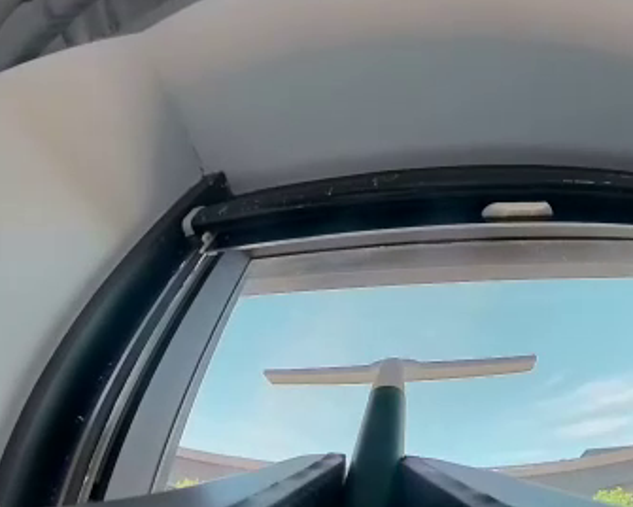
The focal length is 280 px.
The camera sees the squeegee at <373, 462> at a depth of 0.086 m.
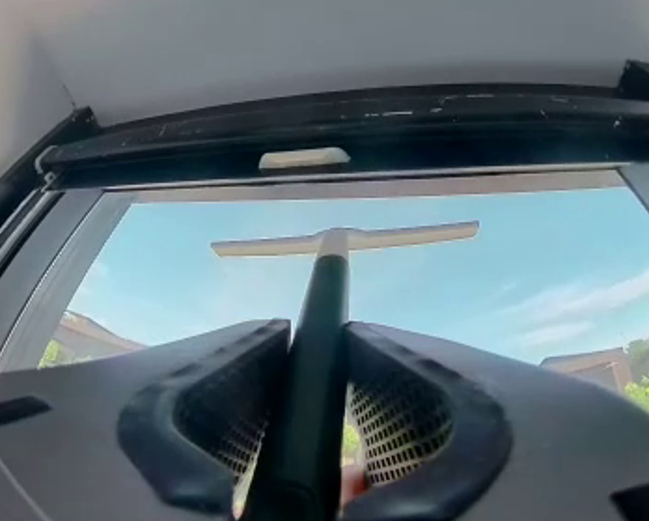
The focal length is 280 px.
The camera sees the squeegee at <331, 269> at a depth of 0.146 m.
